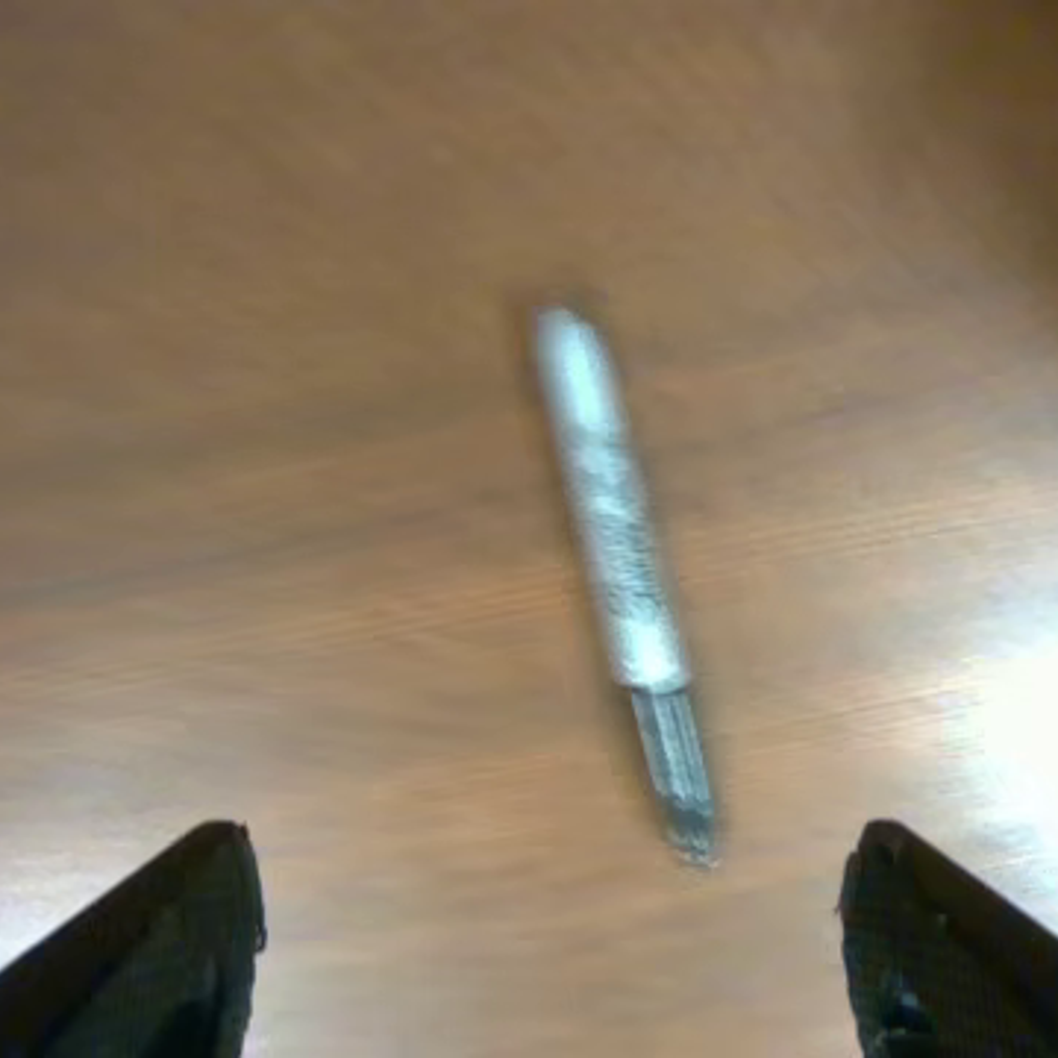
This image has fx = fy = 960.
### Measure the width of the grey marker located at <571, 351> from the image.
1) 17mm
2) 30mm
1

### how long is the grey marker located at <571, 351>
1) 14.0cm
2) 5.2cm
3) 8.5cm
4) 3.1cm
1

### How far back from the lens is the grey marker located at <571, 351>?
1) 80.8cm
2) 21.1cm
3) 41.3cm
2

